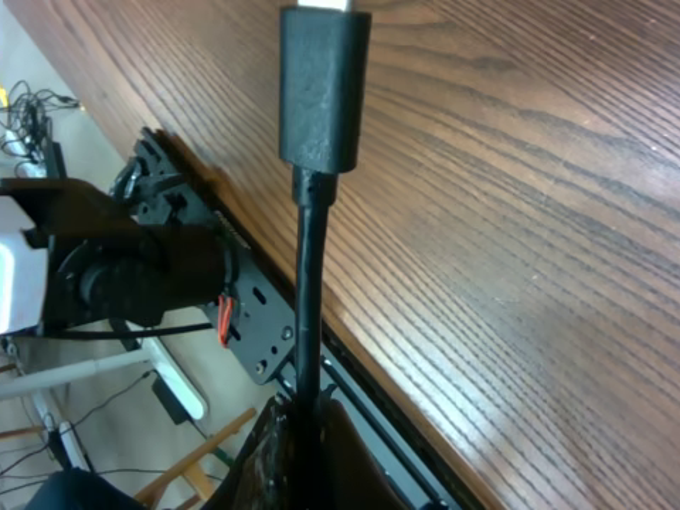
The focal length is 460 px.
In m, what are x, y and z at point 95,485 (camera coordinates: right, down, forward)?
(-0.561, 0.528, 1.020)

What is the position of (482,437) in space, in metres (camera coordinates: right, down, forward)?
(0.085, 0.109, 0.280)

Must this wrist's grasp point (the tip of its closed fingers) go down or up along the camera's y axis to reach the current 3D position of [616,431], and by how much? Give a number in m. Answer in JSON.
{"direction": "down", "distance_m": 0.056}

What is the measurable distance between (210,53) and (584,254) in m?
0.33

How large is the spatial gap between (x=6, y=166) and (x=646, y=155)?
297.2 cm

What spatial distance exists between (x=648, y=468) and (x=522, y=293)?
4.03 inches

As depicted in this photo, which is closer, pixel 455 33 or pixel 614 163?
pixel 614 163

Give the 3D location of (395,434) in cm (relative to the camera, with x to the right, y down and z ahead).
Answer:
(3.6, 11.5, 29.8)

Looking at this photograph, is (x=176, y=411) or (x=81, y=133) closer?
(x=176, y=411)

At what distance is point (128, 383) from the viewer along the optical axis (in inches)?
77.44

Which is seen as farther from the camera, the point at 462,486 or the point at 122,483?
the point at 122,483

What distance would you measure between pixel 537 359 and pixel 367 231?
0.13m

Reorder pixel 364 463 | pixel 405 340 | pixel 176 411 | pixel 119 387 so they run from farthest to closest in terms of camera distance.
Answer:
pixel 119 387 → pixel 176 411 → pixel 405 340 → pixel 364 463

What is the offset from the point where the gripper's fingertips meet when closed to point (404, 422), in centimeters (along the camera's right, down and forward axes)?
(4.8, 7.7, 21.3)

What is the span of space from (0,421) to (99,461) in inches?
47.29

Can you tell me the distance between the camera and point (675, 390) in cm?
22.8

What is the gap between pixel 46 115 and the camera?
2.21m

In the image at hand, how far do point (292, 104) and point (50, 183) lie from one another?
236mm

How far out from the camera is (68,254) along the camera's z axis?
22.3 centimetres

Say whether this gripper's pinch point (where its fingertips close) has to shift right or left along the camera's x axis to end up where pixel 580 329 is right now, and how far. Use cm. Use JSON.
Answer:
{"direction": "right", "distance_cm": 13.1}

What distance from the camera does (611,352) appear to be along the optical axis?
241 millimetres

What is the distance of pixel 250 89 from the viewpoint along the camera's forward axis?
0.36 metres

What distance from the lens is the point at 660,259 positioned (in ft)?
0.75

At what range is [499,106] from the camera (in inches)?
10.39

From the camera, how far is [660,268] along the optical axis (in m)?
0.23

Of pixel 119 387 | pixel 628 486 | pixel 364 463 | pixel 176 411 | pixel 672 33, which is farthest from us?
pixel 119 387

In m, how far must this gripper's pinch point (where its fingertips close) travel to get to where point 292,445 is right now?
0.02
